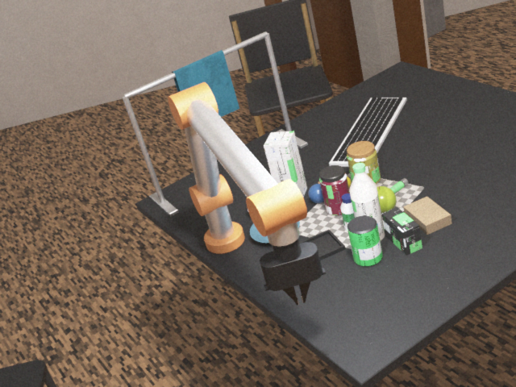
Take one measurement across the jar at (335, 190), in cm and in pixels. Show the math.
Physical span ~ 14.0 cm
Edges: (330, 165), (340, 214)
Span in the image = sqrt((340 - 330)**2 + (214 - 165)**2) = 50 px
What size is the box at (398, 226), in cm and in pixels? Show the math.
Physical span ~ 12.9 cm
Edges: (383, 213), (421, 248)
Span in the image = sqrt((421 - 383)**2 + (248 - 213)**2) = 52 px
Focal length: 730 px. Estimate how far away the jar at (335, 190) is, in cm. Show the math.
Distance from the camera = focal length * physical span / span in the image = 730 * 14.0 / 50 = 204.4 cm
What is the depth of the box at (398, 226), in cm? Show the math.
Distance from the camera = focal length * physical span / span in the image = 730 * 12.9 / 52 = 181.1 cm
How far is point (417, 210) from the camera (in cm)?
192.8
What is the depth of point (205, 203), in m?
1.937
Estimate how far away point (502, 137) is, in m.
2.192
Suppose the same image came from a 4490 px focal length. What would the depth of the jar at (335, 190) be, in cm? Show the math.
Distance from the camera = focal length * physical span / span in the image = 4490 * 14.0 / 50 = 1257.2 cm
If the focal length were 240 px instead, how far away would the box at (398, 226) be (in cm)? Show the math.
Distance from the camera = focal length * physical span / span in the image = 240 * 12.9 / 52 = 59.5 cm
